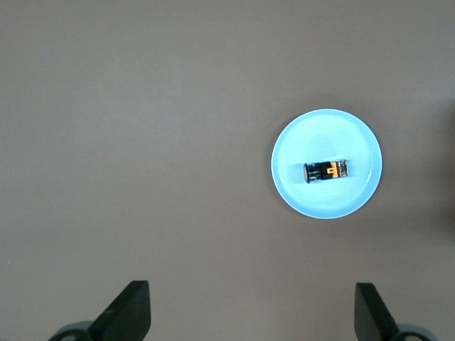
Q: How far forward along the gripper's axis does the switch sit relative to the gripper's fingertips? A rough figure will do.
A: About 0.41m.
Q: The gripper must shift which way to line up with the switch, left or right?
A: Right.
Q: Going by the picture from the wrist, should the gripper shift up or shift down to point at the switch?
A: Up.
